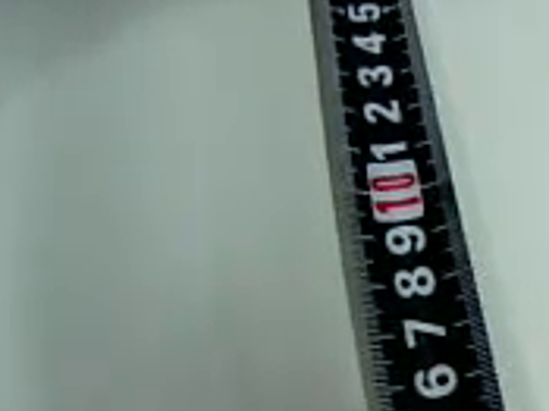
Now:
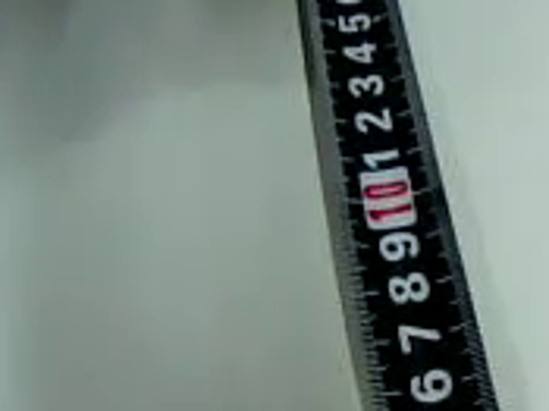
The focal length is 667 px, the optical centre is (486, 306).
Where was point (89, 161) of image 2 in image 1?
[104, 62]
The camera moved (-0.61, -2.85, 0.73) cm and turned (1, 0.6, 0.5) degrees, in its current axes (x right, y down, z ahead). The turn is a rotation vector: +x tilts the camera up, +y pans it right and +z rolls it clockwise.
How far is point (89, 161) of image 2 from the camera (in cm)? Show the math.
In image 1: (104, 62)
Lens distortion: too large to triangulate
Depth: about 15.6 cm
